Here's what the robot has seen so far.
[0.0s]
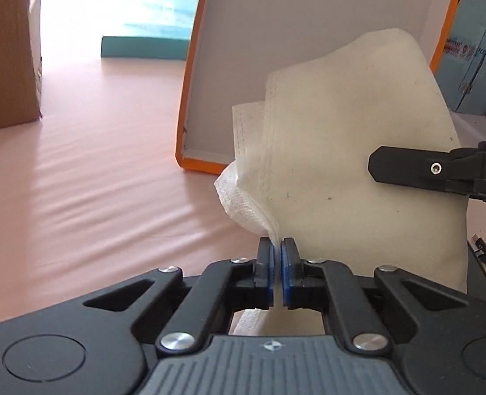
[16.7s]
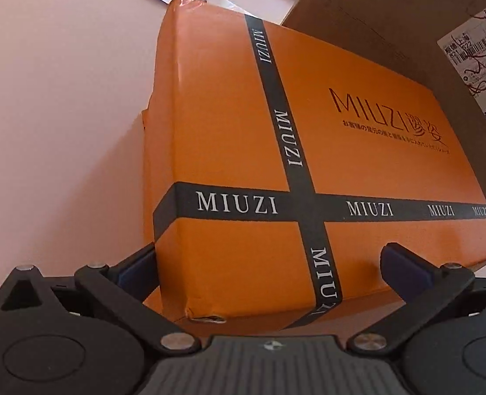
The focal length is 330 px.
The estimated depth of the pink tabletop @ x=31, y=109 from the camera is 27cm.
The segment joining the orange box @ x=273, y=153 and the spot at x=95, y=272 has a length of 9cm.
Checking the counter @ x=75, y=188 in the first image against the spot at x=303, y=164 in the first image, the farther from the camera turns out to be the counter @ x=75, y=188 in the first image.
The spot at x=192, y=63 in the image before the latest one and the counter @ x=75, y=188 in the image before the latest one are 14cm apart.
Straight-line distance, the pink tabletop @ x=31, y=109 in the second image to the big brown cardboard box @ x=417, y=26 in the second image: 40cm.
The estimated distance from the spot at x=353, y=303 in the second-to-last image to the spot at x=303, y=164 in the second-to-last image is 9cm.
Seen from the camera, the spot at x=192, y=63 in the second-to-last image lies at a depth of 25cm.
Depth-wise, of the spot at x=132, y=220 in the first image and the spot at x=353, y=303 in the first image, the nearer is the spot at x=353, y=303 in the first image.
